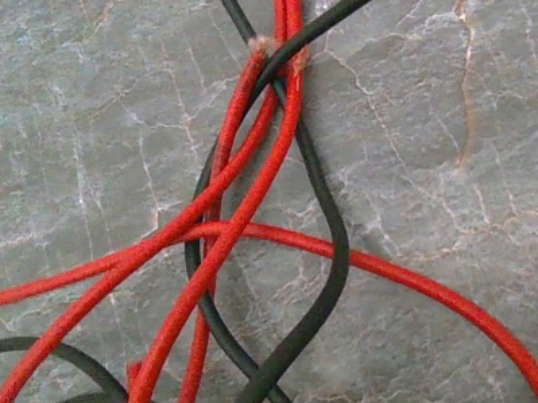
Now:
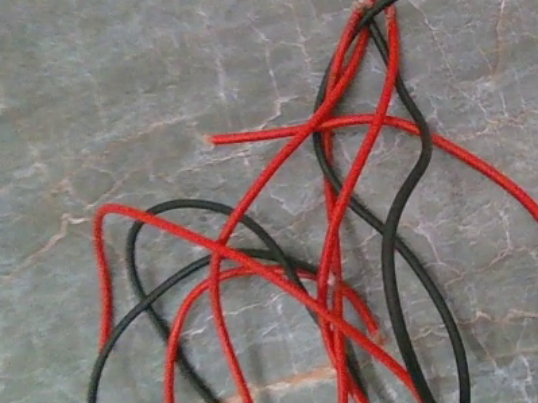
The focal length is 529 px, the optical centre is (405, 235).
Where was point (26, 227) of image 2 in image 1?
out of view
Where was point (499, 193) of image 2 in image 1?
[485, 346]
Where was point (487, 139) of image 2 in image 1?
[459, 259]
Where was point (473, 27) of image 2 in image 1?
[428, 88]
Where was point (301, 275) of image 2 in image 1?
out of view
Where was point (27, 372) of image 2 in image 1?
out of view
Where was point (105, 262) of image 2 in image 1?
out of view
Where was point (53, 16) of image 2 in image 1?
out of view
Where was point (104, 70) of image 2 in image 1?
out of view
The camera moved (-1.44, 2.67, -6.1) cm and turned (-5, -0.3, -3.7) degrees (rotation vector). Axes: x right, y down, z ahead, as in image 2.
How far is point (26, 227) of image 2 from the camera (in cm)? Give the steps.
Same point in image 1: out of view, so can't triangulate
Depth by eye ≈ 22.1 cm
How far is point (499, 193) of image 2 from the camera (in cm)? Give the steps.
Same point in image 1: (485, 346)
Lens distortion: small
Corrected for the turn = (485, 346) rotated by (5, 0.3, 3.7) degrees = (481, 304)
Disparity in y = 304 - 193 = 111 px
Pixels from centre = 304 - 235 = 69 px
Depth = (focal length × move down - pixels from centre × move ahead) / disparity = (529 × 2.67 - 69 × (-6.1)) / 111 = (1412.43 - (-420.9)) / 111 = 1833.33 / 111 = 16.5 cm
